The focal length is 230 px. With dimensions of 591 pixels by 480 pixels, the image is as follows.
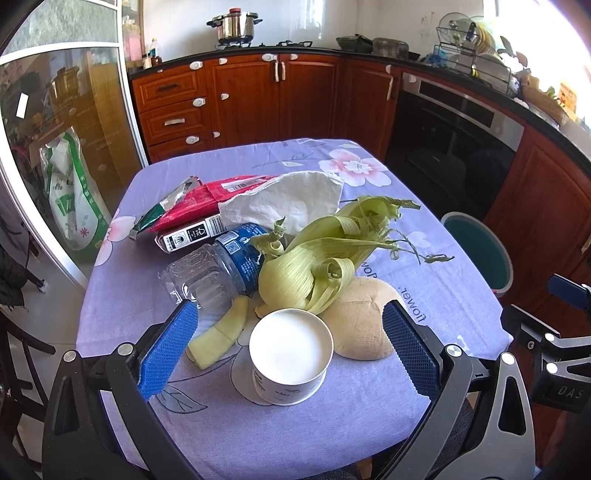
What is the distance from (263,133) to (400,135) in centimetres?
80.4

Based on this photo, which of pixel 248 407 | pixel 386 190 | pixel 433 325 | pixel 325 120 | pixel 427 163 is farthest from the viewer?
pixel 325 120

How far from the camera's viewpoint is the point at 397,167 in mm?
967

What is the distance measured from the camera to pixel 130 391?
0.141ft

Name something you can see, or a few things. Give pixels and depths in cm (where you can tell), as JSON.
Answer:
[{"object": "coconut", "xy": [359, 325], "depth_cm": 19.3}, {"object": "loaded dish rack", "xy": [472, 55]}, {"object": "tipped cup", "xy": [290, 359], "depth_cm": 12.9}, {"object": "steel pot", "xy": [233, 26]}, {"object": "glass sliding door", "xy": [64, 147]}]

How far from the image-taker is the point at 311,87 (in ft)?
3.724

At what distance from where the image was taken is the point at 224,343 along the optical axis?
20.3 centimetres

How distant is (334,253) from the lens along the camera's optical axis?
0.742 feet

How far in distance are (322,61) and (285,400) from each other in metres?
1.476

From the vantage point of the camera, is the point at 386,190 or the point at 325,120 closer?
the point at 386,190

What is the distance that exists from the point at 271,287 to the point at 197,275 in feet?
0.227

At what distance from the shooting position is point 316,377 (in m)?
0.119

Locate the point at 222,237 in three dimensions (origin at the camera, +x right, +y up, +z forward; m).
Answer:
(-0.067, 0.003, 0.224)

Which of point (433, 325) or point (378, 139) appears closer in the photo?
point (433, 325)

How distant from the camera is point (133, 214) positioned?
0.348 m

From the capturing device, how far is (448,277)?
0.857ft

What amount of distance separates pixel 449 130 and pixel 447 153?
0.089 metres

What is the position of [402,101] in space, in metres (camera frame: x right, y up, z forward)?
(0.504, 0.612, 0.775)
